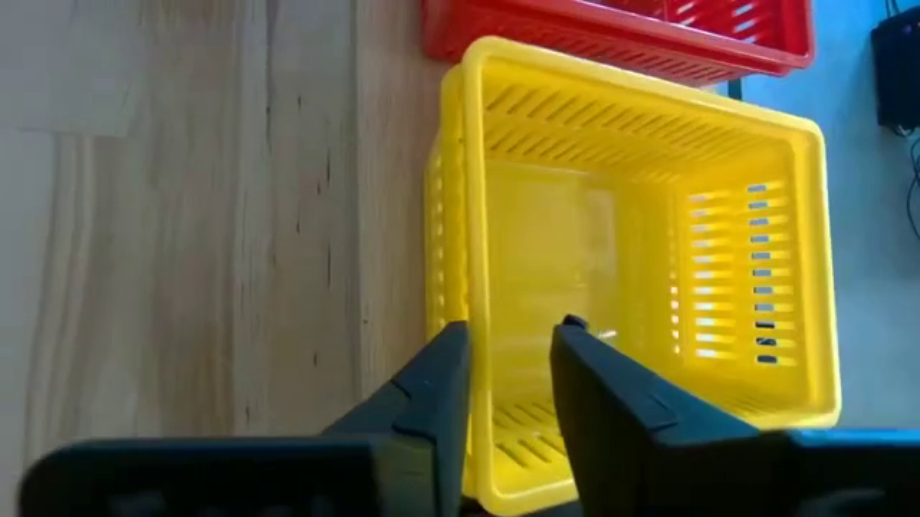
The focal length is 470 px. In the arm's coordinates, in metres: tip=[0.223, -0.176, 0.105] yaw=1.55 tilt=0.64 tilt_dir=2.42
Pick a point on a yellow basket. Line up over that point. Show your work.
Yellow basket: pixel (627, 194)
Spot straight below the gripper: (377, 327)
Gap right in the image ≈ 0.122 m
Gap up in the image ≈ 0.070 m
Image right, in the arm's axes = (cos(yaw), sin(yaw)) = (cos(1.55), sin(1.55)) = (0.021, 1.000)
Image up, in the arm's axes = (-sin(yaw), cos(yaw)) = (-1.000, 0.021)
Move = gap right × image right + gap up × image up = 0.122 × (0.021, 1.000) + 0.070 × (-1.000, 0.021) = (-0.067, 0.123) m
Target = tip + move = (0.223, -0.176) + (-0.067, 0.123) = (0.156, -0.053) m
Distance to move = √((-0.067)² + 0.123²) = 0.140 m
Lined up before the move (within 0.02 m)? 0.140 ≥ 0.02, so no
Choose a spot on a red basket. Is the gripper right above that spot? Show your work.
Red basket: pixel (695, 42)
Spot straight below the gripper: (377, 327)
Gap right in the image ≈ 0.117 m
Gap up in the image ≈ 0.127 m
Image right, in the arm's axes = (cos(yaw), sin(yaw)) = (cos(1.55), sin(1.55)) = (0.021, 1.000)
Image up, in the arm's axes = (-sin(yaw), cos(yaw)) = (-1.000, 0.021)
Move = gap right × image right + gap up × image up = 0.117 × (0.021, 1.000) + 0.127 × (-1.000, 0.021) = (-0.125, 0.120) m
Target = tip + move = (0.223, -0.176) + (-0.125, 0.120) = (0.098, -0.056) m
Distance to move = √((-0.125)² + 0.120²) = 0.173 m
Lined up (within 0.02 m)? 0.173 ≥ 0.02, so no
